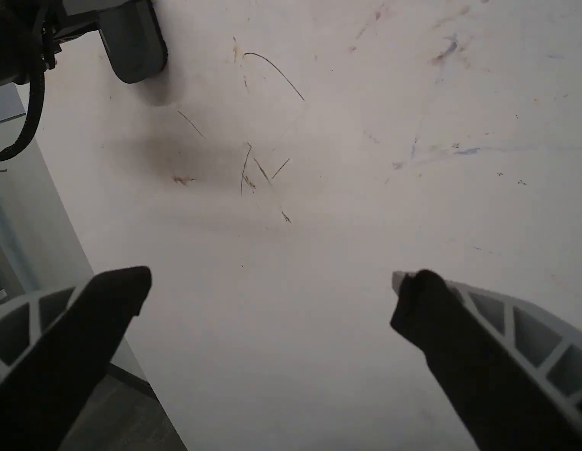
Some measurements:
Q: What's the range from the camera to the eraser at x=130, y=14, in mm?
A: 276
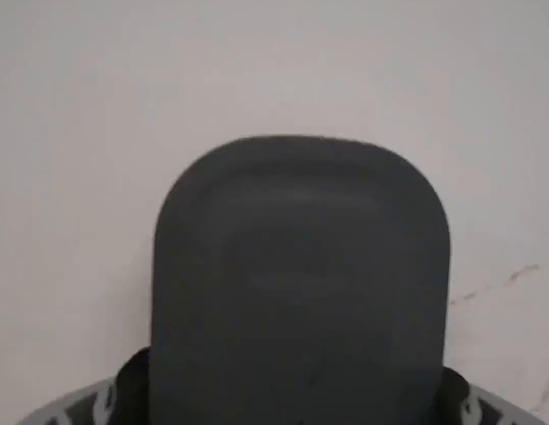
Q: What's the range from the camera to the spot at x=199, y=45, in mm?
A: 105
